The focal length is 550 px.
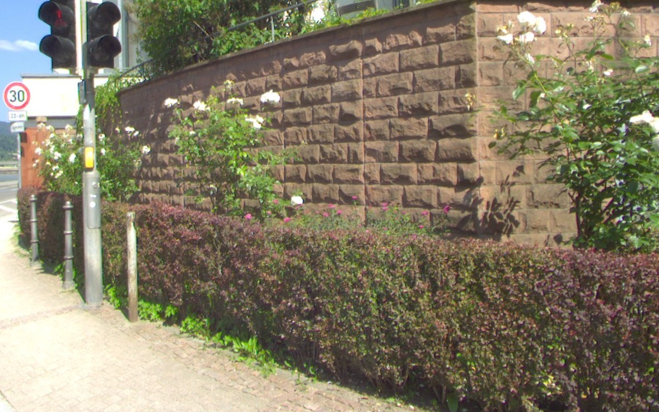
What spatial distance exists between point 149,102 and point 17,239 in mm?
3951

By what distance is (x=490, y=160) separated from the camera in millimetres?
4332

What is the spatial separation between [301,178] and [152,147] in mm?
3177

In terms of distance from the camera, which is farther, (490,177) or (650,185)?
(490,177)

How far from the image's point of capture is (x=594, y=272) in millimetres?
4580

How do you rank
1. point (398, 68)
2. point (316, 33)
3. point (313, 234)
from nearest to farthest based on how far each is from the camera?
1. point (313, 234)
2. point (398, 68)
3. point (316, 33)

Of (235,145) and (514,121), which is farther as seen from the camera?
(235,145)

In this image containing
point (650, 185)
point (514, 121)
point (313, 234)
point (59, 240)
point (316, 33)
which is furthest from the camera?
point (59, 240)

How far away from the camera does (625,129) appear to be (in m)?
3.12

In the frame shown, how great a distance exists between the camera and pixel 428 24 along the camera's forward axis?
4486 millimetres

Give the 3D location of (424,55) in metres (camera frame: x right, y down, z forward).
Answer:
(0.75, -1.17, 4.53)

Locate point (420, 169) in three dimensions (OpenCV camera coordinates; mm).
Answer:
(729, -291, 4617)

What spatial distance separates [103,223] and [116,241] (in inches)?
10.2

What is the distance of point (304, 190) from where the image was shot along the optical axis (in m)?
5.42

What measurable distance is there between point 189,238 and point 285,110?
1889 mm

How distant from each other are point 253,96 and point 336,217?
218cm

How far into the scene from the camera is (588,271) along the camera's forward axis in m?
4.52

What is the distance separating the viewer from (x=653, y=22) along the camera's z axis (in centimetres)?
457

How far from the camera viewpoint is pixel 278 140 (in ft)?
18.5

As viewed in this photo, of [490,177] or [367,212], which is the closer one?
[490,177]

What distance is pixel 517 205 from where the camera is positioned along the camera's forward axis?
174 inches

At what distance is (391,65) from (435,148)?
78 centimetres

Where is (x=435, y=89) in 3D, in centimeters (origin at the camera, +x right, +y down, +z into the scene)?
(83, -89, 450)
